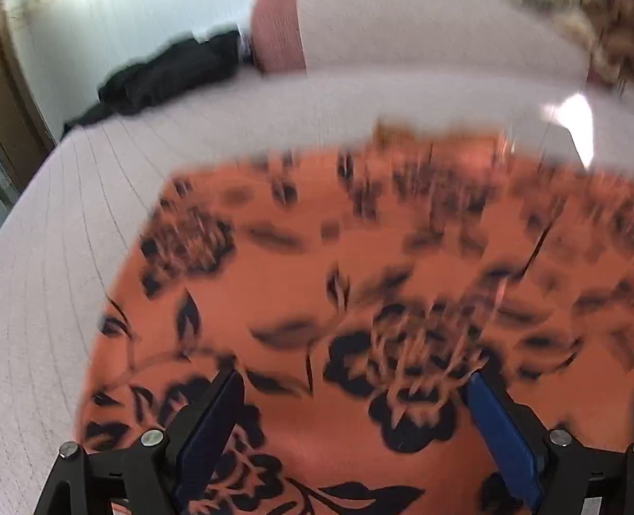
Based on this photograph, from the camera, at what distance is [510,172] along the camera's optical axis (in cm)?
20.9

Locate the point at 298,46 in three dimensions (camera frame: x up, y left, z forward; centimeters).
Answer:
(39.3, 4.6, 50.4)

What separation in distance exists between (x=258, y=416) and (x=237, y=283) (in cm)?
7.3

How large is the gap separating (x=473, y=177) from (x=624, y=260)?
127mm

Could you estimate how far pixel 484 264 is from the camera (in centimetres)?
15.5

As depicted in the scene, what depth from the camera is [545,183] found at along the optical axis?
195mm

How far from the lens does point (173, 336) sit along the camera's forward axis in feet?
0.49

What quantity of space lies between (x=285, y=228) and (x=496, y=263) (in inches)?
4.84

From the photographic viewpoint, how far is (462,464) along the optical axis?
88 mm

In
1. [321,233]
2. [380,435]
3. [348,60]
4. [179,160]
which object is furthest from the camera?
[348,60]

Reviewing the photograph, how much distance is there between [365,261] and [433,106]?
29.6 cm

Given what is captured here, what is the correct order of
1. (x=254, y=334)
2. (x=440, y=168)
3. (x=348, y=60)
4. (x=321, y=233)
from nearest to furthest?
1. (x=254, y=334)
2. (x=321, y=233)
3. (x=440, y=168)
4. (x=348, y=60)

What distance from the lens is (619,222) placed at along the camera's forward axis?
16.2 centimetres

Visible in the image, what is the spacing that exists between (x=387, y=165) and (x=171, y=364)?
19.3 cm

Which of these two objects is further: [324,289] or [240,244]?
[240,244]

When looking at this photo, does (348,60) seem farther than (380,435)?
Yes

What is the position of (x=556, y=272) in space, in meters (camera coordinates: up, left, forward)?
(-0.005, -0.131, 0.141)

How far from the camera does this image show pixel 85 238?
278 mm

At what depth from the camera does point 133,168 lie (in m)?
0.36

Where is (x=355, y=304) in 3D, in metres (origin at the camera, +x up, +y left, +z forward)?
(-0.022, -0.018, 0.151)

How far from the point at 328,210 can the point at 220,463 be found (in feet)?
0.50

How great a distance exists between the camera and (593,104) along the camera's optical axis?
37.4 centimetres

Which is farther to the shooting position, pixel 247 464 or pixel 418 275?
pixel 418 275
